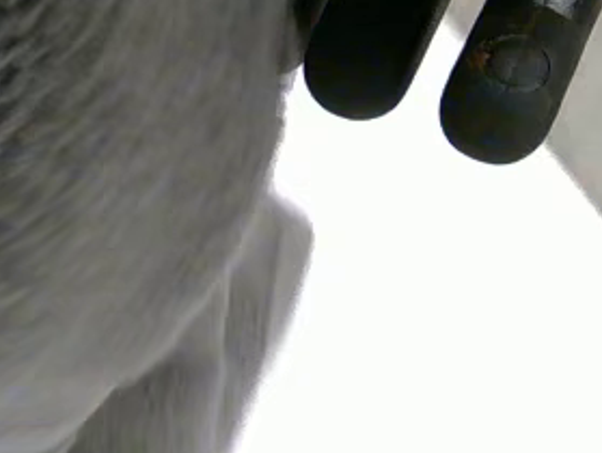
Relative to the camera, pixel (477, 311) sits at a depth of 46.4 centimetres.
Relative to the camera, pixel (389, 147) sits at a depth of 49.1 centimetres.
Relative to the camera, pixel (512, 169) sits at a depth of 59.5 centimetres.
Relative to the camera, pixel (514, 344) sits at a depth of 47.3 centimetres.
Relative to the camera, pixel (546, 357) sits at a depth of 48.9 centimetres.
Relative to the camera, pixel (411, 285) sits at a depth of 43.6 centimetres.
